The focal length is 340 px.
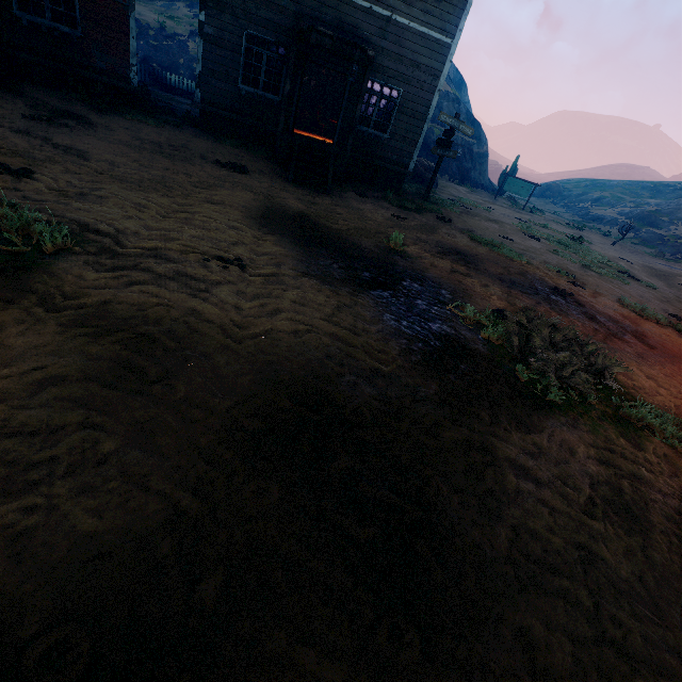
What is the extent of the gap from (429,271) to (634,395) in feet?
12.0

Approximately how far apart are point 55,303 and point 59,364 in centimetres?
77

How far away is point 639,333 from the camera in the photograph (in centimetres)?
741

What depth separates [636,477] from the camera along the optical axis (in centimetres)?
316

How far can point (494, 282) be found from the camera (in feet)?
24.2

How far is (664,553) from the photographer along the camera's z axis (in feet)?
8.16

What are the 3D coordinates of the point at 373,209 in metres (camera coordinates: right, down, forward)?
(0.98, -3.98, 10.32)

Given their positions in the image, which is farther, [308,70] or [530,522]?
[308,70]

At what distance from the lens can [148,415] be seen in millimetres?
2180

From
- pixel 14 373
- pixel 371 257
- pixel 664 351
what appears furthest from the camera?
pixel 664 351

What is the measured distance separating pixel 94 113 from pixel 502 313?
11187 mm

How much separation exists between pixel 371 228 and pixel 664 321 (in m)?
7.91

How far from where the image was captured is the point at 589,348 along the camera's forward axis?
450 cm

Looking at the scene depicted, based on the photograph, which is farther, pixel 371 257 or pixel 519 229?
pixel 519 229

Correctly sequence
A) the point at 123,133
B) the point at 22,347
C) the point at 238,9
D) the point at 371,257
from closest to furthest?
the point at 22,347 < the point at 371,257 < the point at 123,133 < the point at 238,9

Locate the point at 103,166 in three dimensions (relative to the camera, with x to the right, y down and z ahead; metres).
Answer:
(-4.31, -3.17, 6.20)

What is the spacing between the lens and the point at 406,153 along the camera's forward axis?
1313 cm

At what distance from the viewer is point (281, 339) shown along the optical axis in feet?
10.6

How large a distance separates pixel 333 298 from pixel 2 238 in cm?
336

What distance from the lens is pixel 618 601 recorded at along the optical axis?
2.10m

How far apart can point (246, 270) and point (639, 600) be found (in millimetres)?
4513

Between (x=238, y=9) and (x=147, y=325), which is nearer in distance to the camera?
(x=147, y=325)

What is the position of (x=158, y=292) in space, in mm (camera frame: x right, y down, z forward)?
(-1764, -468, 3291)
